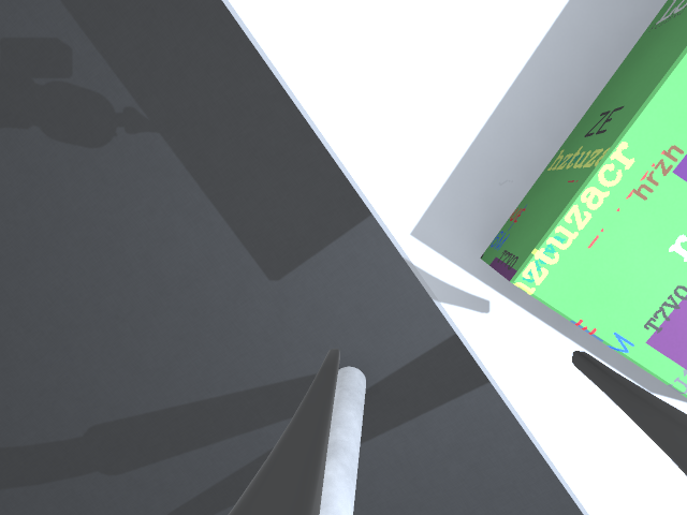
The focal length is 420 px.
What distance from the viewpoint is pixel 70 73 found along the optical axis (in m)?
1.055

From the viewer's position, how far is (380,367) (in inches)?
43.60

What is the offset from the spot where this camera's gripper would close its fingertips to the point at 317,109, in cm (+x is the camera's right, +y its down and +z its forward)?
(-4.6, -8.7, 2.4)

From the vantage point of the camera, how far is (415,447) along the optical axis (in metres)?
1.138

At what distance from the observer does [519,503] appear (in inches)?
44.72

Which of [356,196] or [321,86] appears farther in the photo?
[356,196]

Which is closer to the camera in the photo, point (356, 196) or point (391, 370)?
point (356, 196)

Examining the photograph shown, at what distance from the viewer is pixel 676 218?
4.42 inches

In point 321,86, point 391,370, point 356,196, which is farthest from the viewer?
point 391,370

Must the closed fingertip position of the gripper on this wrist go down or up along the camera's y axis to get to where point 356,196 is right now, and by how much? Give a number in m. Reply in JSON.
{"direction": "up", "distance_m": 0.182}

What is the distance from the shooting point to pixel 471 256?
16.0 cm

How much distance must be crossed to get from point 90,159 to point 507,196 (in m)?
1.193

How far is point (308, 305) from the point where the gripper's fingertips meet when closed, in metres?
0.978

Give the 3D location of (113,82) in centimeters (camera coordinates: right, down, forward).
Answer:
(-56.8, -43.4, 104.8)

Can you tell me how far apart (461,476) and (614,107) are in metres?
1.228

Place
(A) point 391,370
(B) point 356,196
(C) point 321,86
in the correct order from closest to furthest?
(C) point 321,86 → (B) point 356,196 → (A) point 391,370

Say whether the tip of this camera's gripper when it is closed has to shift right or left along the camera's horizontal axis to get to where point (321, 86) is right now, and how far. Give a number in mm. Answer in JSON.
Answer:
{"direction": "left", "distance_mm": 44}

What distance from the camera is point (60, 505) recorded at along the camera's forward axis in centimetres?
128.7

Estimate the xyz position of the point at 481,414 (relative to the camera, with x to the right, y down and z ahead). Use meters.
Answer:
(0.368, 0.419, 1.102)

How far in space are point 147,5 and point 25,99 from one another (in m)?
0.398

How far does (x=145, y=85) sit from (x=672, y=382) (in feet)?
3.882

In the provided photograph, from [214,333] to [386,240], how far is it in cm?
52.8

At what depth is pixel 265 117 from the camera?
1.025 metres

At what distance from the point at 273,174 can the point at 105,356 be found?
70.0 centimetres

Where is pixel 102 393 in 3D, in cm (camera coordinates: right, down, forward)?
(-68.3, 38.5, 120.5)

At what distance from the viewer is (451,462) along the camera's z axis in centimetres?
113.5
